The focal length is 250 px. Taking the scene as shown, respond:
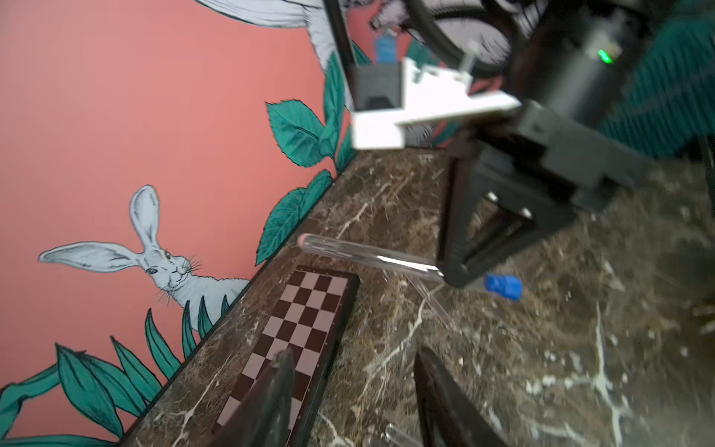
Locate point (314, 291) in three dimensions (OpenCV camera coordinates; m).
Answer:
(-0.072, 0.135, 0.486)

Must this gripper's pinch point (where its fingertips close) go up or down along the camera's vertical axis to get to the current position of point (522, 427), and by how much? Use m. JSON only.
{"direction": "down", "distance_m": 0.177}

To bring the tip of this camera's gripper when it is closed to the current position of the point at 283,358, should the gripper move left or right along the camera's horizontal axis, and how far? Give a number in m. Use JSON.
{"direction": "left", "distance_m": 0.023}

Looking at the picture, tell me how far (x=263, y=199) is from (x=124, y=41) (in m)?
0.347

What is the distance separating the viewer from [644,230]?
1.222 ft

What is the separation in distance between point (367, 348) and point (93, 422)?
0.474m

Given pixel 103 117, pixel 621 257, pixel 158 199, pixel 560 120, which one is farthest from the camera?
pixel 158 199

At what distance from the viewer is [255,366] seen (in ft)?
1.445

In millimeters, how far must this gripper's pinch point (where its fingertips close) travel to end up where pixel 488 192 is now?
107

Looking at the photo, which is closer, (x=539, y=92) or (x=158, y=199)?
(x=539, y=92)

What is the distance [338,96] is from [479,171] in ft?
2.406

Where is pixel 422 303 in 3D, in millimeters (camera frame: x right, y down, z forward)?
(120, 138, 423)

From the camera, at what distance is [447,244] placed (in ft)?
0.532

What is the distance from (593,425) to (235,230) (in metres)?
0.637

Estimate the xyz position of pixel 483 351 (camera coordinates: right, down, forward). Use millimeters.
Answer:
(184, 176, 349)

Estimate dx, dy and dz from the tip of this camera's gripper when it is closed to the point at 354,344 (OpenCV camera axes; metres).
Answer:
(0.005, 0.151, 0.325)

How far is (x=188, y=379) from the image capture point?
0.497m

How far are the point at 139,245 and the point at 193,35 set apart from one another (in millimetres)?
374

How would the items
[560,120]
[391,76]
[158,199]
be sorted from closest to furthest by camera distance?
[560,120] → [391,76] → [158,199]

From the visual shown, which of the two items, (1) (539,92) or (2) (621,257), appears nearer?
(1) (539,92)

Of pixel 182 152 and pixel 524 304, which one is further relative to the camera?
pixel 182 152

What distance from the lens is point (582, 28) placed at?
11.8cm

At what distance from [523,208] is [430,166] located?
533 mm

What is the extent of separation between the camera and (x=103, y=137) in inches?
15.49

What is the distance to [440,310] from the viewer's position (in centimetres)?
40.6

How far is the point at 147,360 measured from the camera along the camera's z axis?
469 millimetres

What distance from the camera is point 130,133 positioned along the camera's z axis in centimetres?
41.8
